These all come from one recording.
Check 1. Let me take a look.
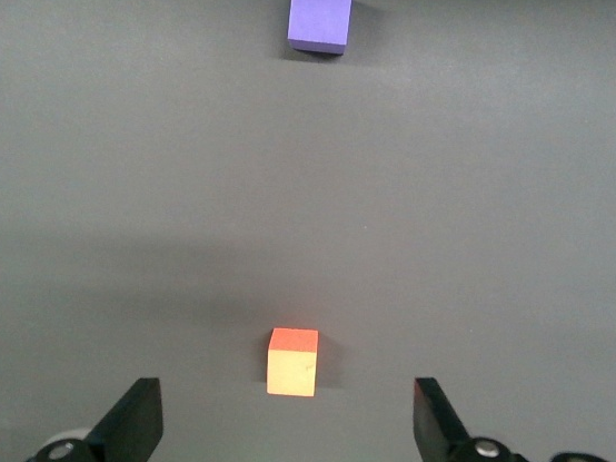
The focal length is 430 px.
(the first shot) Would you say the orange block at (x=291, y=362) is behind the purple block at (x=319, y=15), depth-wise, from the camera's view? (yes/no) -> yes
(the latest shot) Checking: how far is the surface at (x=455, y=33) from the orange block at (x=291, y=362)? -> The real-world distance between the surface at (x=455, y=33) and the orange block at (x=291, y=362) is approximately 17.1 in.
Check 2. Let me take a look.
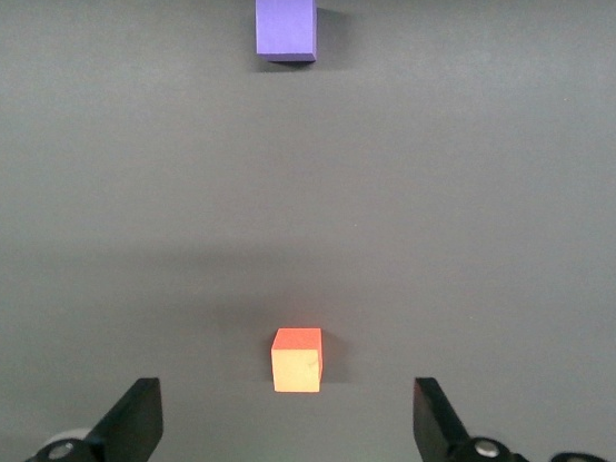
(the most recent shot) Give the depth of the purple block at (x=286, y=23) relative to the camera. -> From where the picture was taken, the purple block at (x=286, y=23) is about 18.4 in away.
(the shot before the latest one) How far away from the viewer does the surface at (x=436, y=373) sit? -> The camera sees the surface at (x=436, y=373) at a depth of 23.3 in.
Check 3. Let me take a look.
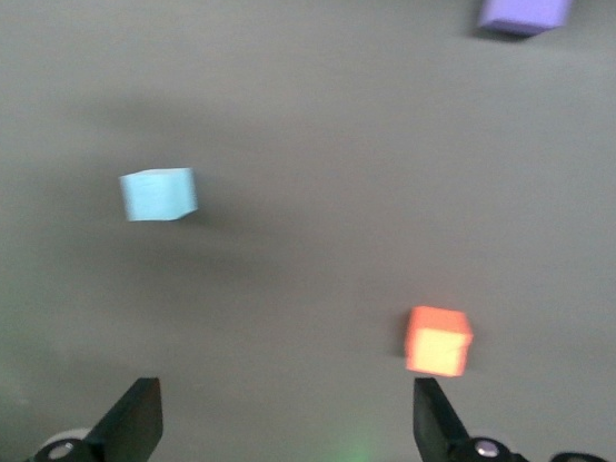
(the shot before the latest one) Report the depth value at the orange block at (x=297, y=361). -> The estimated depth of the orange block at (x=297, y=361) from the camera is 21.9 in.
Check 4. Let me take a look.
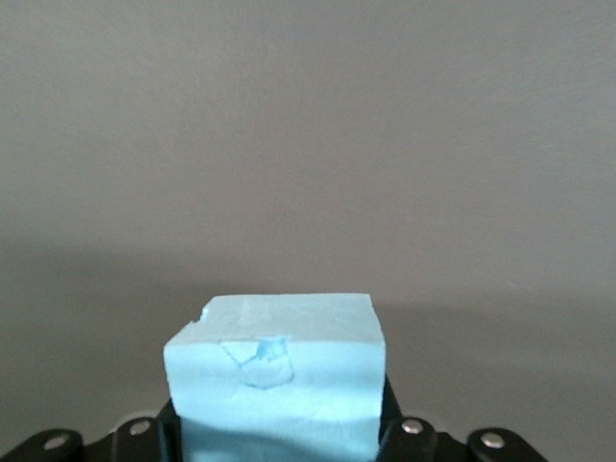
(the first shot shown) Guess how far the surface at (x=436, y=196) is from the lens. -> From the lens, the surface at (x=436, y=196) is about 21.2 in away.
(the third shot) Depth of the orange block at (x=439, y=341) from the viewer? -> The depth at the orange block at (x=439, y=341) is 21.4 in.
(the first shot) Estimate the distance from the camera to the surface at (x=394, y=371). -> The distance between the lens and the surface at (x=394, y=371) is 23.4 in.
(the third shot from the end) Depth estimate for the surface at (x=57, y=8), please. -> The surface at (x=57, y=8) sits 21.2 in from the camera.
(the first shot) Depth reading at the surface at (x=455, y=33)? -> From where the picture was taken, the surface at (x=455, y=33) is about 19.6 in away.
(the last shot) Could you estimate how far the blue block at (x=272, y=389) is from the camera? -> The camera sees the blue block at (x=272, y=389) at a depth of 4.9 in.
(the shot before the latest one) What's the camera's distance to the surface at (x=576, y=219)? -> Looking through the camera, the surface at (x=576, y=219) is about 20.9 in away.
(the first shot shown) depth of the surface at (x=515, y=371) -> The z-distance from the camera to the surface at (x=515, y=371) is 23.1 in.
